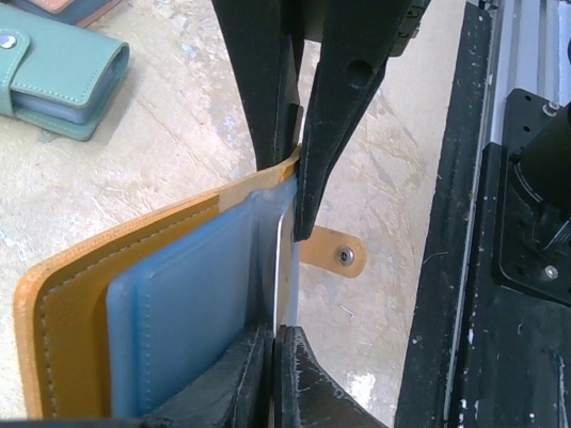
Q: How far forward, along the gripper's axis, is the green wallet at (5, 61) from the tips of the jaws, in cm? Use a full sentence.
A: Depth-wise, along the approach, the green wallet at (5, 61) lies in front of the fingers by 17.5 cm.
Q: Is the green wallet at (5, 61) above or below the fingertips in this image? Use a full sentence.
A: The green wallet at (5, 61) appears above the fingertips in the image.
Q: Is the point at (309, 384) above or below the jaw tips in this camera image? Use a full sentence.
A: In the camera image, the point at (309, 384) is below the jaw tips.
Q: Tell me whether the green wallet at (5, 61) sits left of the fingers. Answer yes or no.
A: Yes
